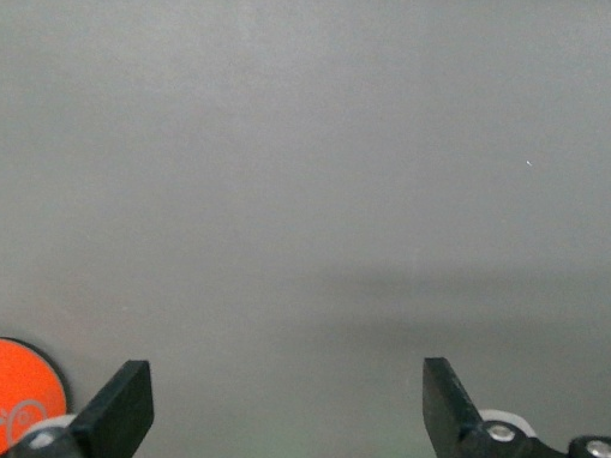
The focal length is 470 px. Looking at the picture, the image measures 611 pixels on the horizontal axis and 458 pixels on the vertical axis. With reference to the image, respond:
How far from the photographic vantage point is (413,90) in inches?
21.69

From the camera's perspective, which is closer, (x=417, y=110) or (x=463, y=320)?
(x=417, y=110)

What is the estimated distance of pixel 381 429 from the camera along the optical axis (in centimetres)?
64.3

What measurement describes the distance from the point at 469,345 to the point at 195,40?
20.50 inches

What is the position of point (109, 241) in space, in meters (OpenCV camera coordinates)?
(-0.252, 0.016, 0.607)

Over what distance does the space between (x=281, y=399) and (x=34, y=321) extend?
349mm

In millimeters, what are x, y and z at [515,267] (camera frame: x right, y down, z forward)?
(270, 50, 590)

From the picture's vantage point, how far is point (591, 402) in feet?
2.04

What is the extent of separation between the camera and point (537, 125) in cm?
55.3

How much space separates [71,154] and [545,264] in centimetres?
61.7

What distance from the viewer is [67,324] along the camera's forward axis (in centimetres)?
63.2

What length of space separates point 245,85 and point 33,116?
0.881ft

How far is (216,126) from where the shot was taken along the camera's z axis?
570 millimetres

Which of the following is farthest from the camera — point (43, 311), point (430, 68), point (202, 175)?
point (43, 311)

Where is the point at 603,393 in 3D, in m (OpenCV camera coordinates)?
(0.402, 0.223, 0.619)

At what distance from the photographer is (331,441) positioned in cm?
65.0

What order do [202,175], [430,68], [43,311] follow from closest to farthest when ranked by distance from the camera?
[430,68]
[202,175]
[43,311]

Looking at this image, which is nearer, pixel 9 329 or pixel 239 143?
pixel 239 143

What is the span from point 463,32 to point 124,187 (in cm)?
45.7

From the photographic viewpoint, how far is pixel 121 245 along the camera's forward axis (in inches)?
23.89

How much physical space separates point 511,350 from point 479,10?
432 millimetres

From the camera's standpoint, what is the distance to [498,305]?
600 millimetres
